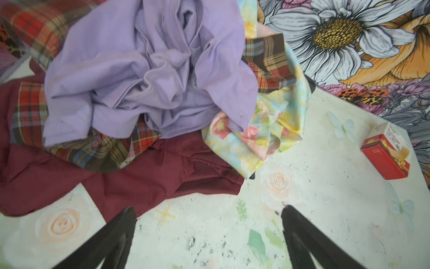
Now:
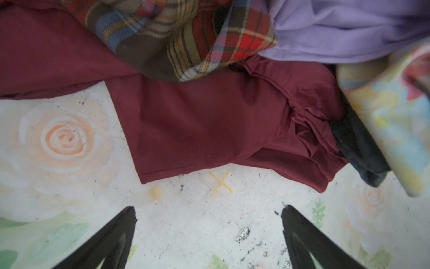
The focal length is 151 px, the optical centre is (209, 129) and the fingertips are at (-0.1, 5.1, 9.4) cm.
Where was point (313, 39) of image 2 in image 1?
[183, 122]
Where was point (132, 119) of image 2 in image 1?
[101, 197]
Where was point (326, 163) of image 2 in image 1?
[233, 175]
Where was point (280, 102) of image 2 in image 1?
[177, 157]
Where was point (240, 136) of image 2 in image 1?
[163, 182]
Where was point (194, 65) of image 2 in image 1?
[124, 159]
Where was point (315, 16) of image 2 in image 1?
[173, 119]
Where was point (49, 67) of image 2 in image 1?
[50, 188]
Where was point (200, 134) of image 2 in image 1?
[142, 190]
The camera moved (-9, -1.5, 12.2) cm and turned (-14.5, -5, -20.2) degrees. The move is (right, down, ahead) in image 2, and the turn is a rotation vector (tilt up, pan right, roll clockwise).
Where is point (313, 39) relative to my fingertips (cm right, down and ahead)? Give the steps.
In image 1: (183, 122)
Lens distortion: small
Without the rotation = (183, 122) rotated by (14.5, 5, 20.2) degrees = (206, 77)
Disparity in x = 206 - 313 = -107 px
Pixels from centre = 206 - 209 = -3 px
Depth = (focal length * move right - pixels from centre * move ahead) / disparity = (151 * (-9) - (-3) * 12.2) / (-107) = (-1359 - (-36.6)) / (-107) = -1322.4 / (-107) = 12.4 cm
Right of the camera: about 8.6 cm
Down from the camera: about -7.0 cm
Offset = (right, down, depth) - fingertips = (8.6, -7.0, 12.4) - (-0.1, 5.1, 9.4) = (8.7, -12.1, 3.0) cm
Between the fingers? no
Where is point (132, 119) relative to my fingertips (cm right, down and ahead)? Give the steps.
In image 1: (101, 197)
Lens distortion: small, but non-square pixels can throw off triangulation
Estimated depth: about 12.5 cm
Right of the camera = (x - centre x) * depth / focal length = (132 - 209) * 12.5 / 151 = -6.4 cm
Down from the camera = (y - centre y) * depth / focal length = (119 - 129) * 12.5 / 151 = -0.8 cm
Offset = (right, down, depth) - fingertips = (-6.4, -0.8, 12.5) - (-0.1, 5.1, 9.4) = (-6.3, -5.9, 3.1) cm
Between the fingers? no
